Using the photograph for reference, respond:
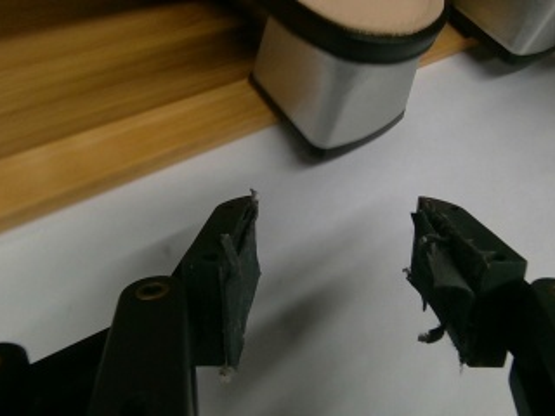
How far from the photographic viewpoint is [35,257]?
126mm

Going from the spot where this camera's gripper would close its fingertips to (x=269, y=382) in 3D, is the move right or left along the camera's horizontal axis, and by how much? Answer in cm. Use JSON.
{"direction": "left", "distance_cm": 2.0}

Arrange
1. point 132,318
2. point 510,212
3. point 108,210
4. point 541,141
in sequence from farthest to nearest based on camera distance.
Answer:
point 541,141 > point 510,212 > point 108,210 > point 132,318

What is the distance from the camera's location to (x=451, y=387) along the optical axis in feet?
0.402

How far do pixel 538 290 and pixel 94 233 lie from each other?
0.420ft

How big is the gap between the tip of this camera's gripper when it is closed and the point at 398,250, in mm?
43

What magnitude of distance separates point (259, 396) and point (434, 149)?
0.127 m

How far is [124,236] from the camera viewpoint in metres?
0.132

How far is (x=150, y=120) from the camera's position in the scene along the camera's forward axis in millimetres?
143

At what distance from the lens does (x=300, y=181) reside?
152 millimetres

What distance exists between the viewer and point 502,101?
191 millimetres

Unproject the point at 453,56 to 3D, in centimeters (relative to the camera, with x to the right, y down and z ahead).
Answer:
(9.8, -8.4, 20.1)

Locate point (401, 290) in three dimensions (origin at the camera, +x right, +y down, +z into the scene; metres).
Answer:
(0.046, 0.030, 0.136)

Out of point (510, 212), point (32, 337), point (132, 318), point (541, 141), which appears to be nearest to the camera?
point (132, 318)

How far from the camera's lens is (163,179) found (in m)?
0.144

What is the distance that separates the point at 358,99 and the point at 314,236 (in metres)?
0.052

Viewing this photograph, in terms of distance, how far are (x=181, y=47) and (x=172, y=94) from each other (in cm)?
2.8

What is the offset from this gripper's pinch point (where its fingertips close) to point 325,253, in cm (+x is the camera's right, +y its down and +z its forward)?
(0.0, 0.9, 2.6)

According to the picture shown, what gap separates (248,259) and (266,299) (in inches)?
1.62

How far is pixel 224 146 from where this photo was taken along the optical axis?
0.154 meters

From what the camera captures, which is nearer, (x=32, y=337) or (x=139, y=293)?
(x=139, y=293)

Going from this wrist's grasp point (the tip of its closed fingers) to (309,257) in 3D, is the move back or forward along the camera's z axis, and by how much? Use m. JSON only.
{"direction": "forward", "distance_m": 0.025}

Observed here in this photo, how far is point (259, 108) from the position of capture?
15.3 centimetres

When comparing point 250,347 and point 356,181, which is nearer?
point 250,347

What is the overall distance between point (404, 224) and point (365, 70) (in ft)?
0.213

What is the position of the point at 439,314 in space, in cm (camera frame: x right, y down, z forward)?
(3.6, 2.4, 8.0)
